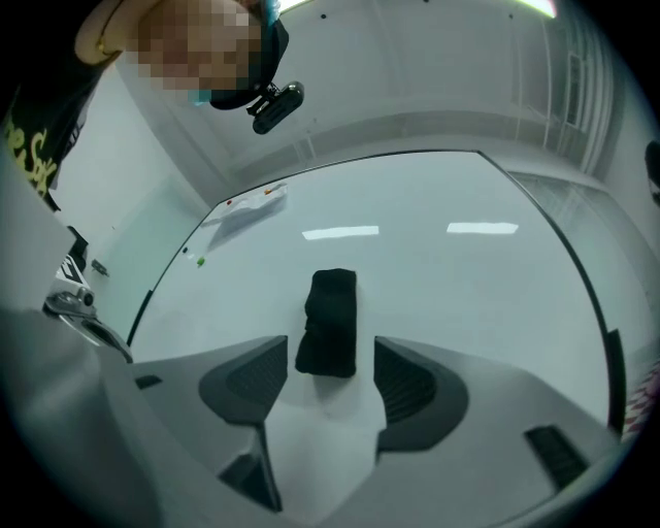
### Which of the two, the eraser at pixel x=330, y=322 or point x=195, y=224, is further from the camera?
Point x=195, y=224.

### How much extra depth does point x=224, y=190 have over point x=370, y=261?
1.730 m.

### Camera distance of point x=240, y=248?
0.340 m.

### Is point x=369, y=267 less than 0.5 m out from the lens?
Yes.

### Which one is more distant from the lens: point x=349, y=128 or point x=372, y=314?
Point x=349, y=128.

